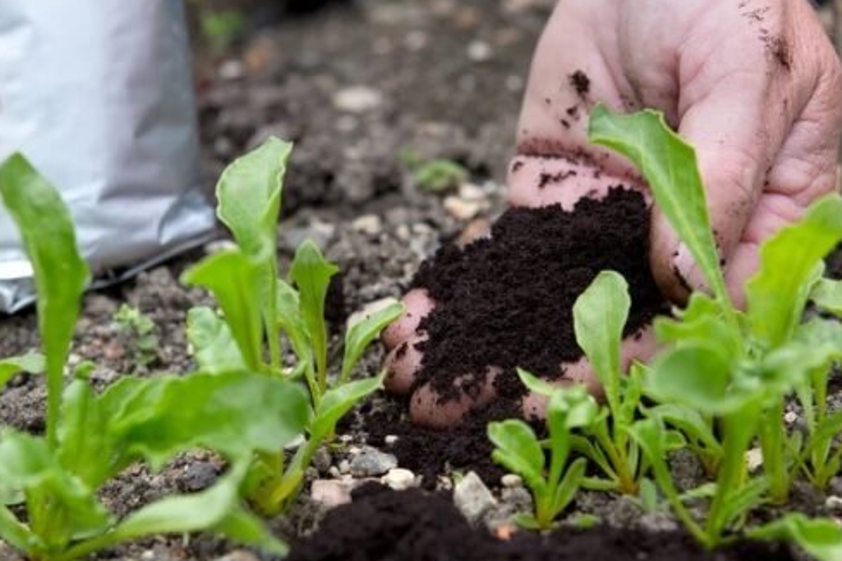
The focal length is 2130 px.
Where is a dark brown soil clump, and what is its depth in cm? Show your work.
Location: (530, 292)
Edge pixels: (418, 375), (647, 216)
Size in the image = sqrt((647 - 418)^2 + (375 - 216)^2) = 279 px
True size: about 8.3 cm
Distance from the camera = focal length * true size / size in the image = 2130 * 8.3 / 279 = 63.4 cm
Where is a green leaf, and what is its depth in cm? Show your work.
Location: (47, 268)
Edge pixels: (23, 157), (54, 437)
Size in the image = sqrt((54 - 23)^2 + (437 - 157)^2) = 282 px
True size: about 7.1 cm
Distance from the camera = focal length * true size / size in the image = 2130 * 7.1 / 282 = 53.6 cm
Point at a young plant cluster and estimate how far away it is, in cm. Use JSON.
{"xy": [732, 377], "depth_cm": 52.9}
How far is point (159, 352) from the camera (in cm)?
69.9
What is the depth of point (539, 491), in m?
0.563
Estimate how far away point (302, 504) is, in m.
0.582
